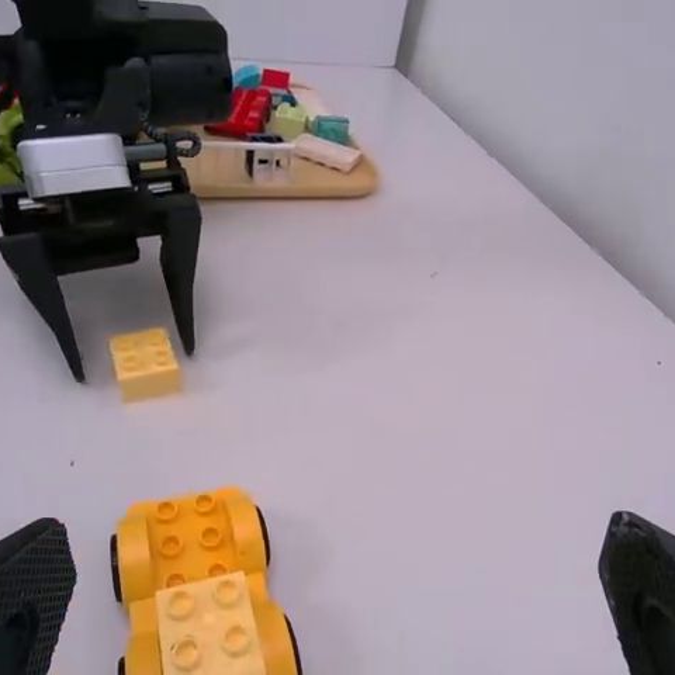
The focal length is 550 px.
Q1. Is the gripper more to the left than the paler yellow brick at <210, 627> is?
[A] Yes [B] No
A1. B

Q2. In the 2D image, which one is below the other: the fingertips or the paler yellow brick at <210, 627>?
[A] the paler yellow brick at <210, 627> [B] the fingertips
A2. A

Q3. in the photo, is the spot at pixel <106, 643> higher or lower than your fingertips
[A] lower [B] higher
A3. A

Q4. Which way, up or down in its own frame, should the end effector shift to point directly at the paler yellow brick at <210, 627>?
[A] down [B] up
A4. A

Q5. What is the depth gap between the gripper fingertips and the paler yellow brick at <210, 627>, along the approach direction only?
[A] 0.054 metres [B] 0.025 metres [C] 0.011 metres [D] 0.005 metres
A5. A

